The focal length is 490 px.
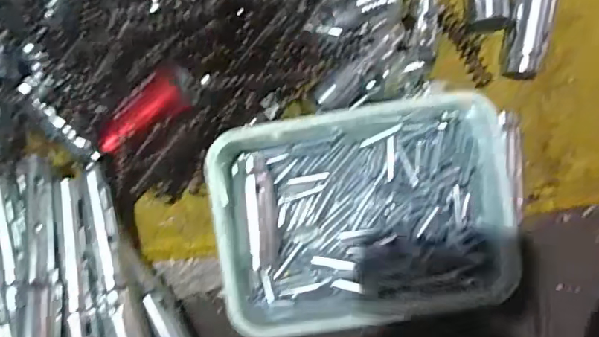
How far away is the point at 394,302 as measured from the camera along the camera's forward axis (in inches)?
12.07

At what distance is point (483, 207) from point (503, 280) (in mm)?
45

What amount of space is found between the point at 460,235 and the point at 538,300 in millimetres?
79

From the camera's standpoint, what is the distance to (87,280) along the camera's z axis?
28.8cm

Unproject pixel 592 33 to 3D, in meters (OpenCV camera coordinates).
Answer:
(0.188, -0.085, 0.349)

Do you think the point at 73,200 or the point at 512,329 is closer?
the point at 73,200

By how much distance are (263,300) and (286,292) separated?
0.016 m

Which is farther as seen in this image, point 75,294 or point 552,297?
point 552,297

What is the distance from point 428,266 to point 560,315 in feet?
0.338

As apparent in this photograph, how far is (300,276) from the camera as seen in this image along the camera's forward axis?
319 millimetres

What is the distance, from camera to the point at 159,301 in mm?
304

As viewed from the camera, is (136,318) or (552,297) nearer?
(136,318)

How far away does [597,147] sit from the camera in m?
0.344

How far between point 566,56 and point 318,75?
0.165 meters

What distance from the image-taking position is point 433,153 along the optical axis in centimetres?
31.8

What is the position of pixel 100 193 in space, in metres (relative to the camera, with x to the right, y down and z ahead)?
(-0.124, 0.016, 0.294)

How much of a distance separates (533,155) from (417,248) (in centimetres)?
10.2

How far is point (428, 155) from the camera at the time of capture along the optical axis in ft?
1.047

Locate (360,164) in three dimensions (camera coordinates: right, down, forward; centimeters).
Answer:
(3.8, -0.2, 32.6)

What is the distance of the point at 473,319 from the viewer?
0.343 m

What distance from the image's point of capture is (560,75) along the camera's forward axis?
348 mm
